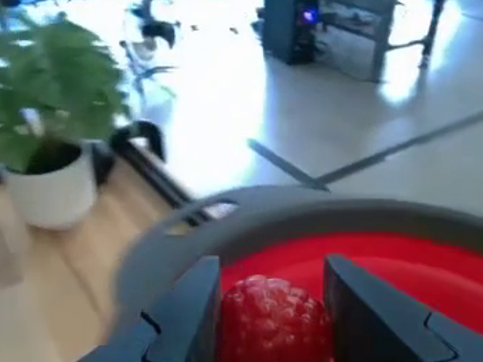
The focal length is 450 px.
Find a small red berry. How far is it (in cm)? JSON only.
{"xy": [276, 344], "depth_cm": 8.8}
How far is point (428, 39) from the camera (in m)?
3.461
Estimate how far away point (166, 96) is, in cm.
295.0
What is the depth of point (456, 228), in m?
0.197
